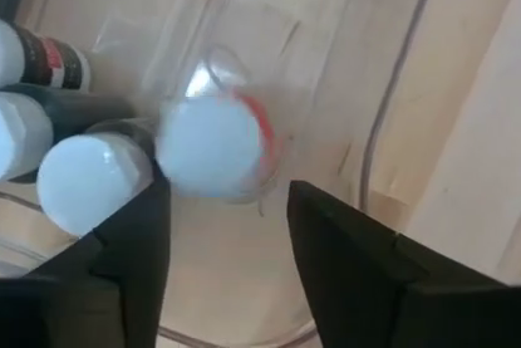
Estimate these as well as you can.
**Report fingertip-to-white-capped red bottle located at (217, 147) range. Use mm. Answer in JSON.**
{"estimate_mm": 18}

